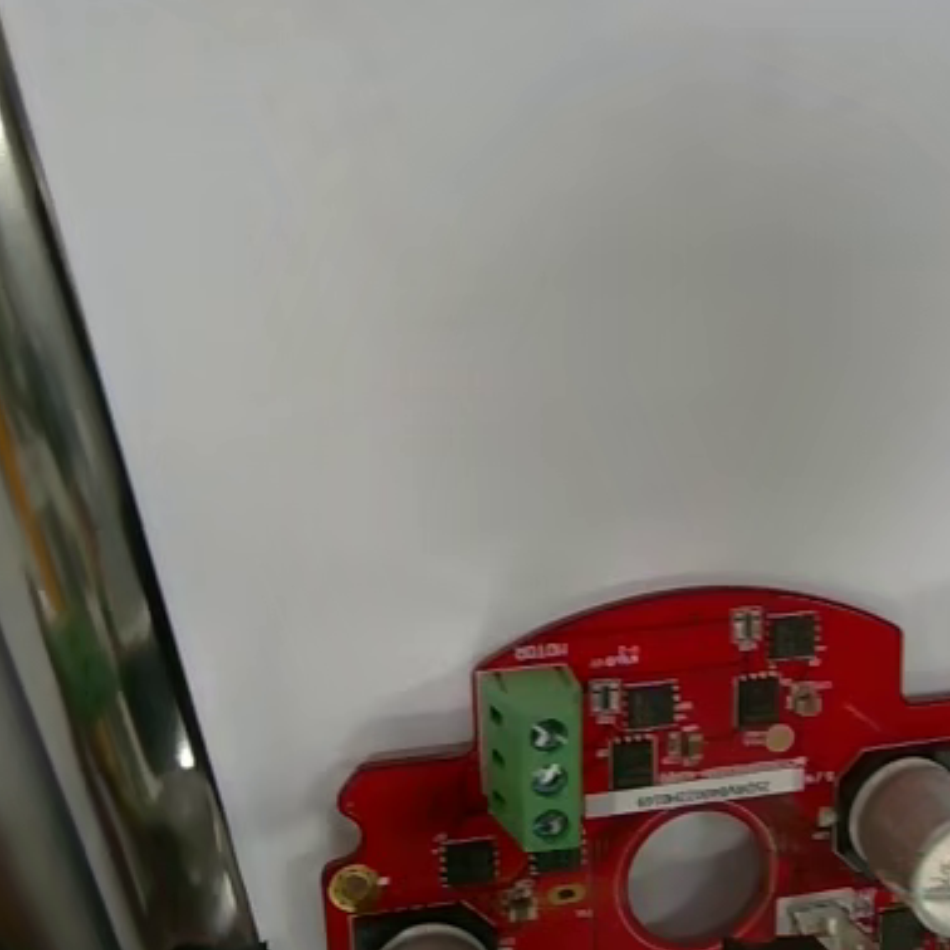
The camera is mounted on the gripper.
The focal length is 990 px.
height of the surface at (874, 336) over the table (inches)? 0.0
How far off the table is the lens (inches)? 4.1
